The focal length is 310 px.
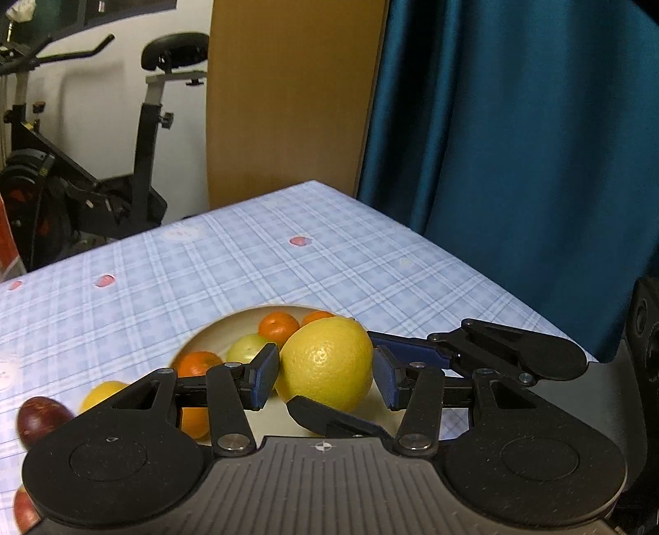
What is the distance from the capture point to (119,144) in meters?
0.988

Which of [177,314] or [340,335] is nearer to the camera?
[340,335]

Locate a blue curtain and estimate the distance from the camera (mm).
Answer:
(516,164), 368 mm

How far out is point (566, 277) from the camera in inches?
14.22

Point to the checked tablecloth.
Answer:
(289, 267)

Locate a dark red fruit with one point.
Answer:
(41, 416)

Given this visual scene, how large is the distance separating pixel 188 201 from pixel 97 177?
45.5 cm

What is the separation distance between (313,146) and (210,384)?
575 mm

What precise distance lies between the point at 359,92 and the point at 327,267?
37.7cm

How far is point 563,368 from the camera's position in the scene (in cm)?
11.9

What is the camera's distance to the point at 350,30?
451mm

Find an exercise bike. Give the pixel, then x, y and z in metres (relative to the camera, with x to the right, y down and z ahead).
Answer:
(82, 185), at (-0.724, -0.251, 0.677)

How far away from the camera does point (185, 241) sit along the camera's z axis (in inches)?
15.71

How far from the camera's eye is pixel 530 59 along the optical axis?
27.8cm

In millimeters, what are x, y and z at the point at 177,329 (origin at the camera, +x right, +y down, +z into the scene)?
(-150, 60, 277)

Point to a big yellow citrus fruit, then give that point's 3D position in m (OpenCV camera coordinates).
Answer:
[328, 364], at (-0.001, 0.046, 0.141)

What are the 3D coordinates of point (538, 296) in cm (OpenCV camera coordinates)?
(32.8, 4.3, 40.6)

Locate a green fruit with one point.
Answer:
(247, 350)

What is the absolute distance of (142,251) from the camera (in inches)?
14.58

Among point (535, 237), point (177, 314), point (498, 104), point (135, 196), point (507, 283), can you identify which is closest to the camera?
point (177, 314)

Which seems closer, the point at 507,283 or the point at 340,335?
the point at 340,335

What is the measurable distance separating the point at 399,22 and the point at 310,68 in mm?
199

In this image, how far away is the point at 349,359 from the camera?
144 mm
